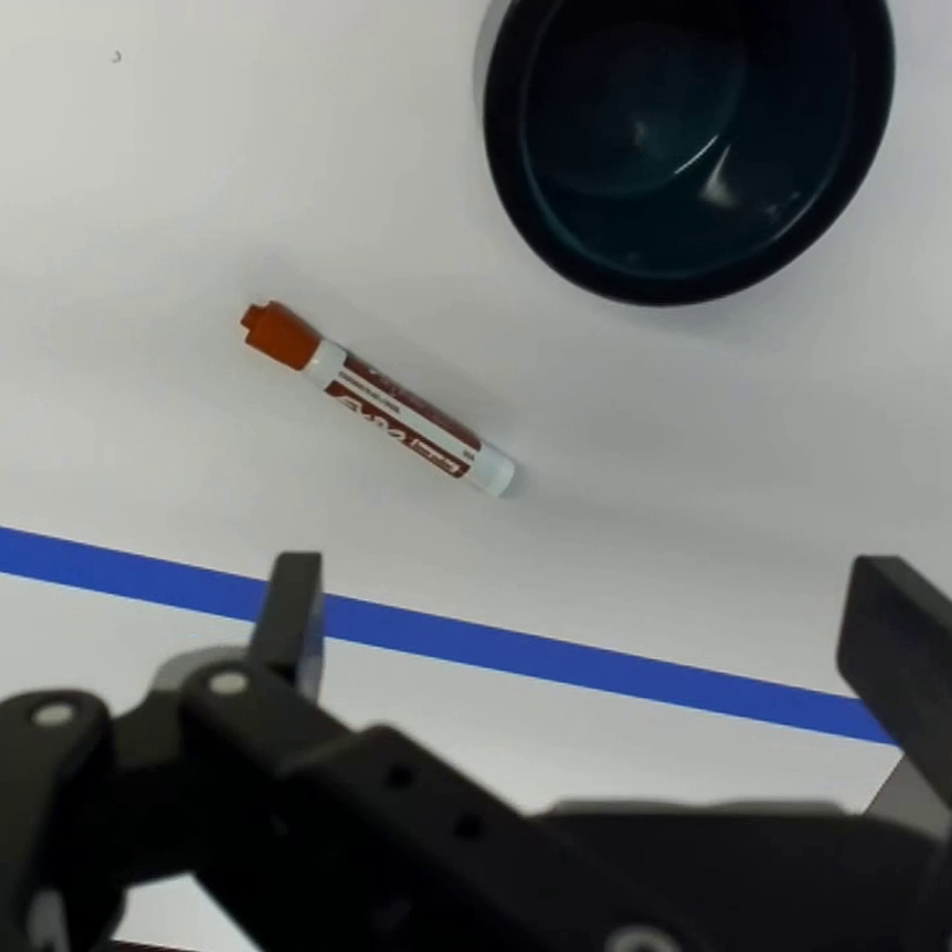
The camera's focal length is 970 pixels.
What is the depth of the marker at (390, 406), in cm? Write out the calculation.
True size ≈ 12.1 cm
Edges: (246, 311), (509, 485)
Size in pixels = √((509 - 246)² + (485 - 311)²) = 315 px
Distance = focal length × true size / size in pixels = 970 × 12.1 / 315 = 37.3 cm
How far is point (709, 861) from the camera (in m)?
0.089
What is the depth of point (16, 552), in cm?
41.1
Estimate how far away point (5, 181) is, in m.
0.335
